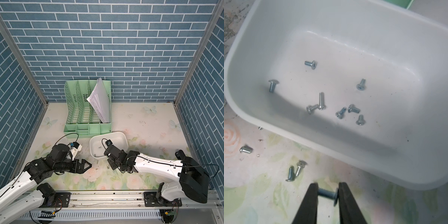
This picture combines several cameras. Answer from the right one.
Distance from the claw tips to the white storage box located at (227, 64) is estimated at 13.7 centimetres.
